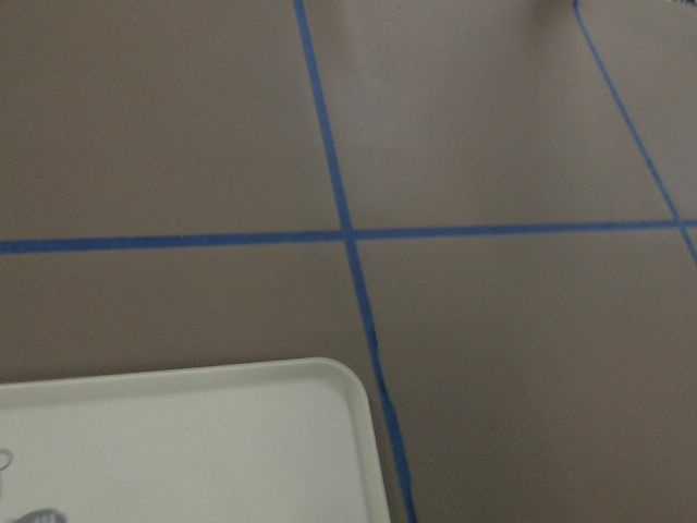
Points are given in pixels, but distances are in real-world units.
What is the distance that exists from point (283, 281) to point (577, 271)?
0.892ft

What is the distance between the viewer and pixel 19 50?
1.259ft

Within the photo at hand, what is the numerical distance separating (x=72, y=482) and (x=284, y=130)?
29.5 centimetres

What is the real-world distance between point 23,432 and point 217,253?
16.1 centimetres

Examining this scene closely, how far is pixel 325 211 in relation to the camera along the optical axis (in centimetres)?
41.0

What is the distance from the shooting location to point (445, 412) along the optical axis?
0.377 metres

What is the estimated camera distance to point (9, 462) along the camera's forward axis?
286 millimetres

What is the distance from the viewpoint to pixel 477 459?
0.370 m

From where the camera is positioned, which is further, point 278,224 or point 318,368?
point 278,224

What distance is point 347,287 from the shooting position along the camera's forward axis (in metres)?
0.391

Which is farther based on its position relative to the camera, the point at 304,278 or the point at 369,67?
the point at 369,67

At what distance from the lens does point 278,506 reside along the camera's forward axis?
31.7 centimetres

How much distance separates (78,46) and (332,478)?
1.247 feet

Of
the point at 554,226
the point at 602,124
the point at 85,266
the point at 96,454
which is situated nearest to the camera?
the point at 96,454

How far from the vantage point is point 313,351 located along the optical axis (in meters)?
0.362

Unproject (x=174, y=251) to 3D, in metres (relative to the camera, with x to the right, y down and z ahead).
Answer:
(-0.125, -0.010, 0.363)

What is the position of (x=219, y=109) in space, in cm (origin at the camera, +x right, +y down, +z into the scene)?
(-10.7, -12.7, 41.7)

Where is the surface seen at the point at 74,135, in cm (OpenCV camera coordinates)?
(-20.2, -9.5, 37.3)

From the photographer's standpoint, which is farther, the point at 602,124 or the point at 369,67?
the point at 602,124

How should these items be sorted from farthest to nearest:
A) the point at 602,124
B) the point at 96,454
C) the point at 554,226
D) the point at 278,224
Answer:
the point at 602,124 → the point at 554,226 → the point at 278,224 → the point at 96,454

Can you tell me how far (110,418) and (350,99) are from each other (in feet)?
1.056

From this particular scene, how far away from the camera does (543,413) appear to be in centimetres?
40.0

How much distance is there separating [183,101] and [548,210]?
1.116 feet
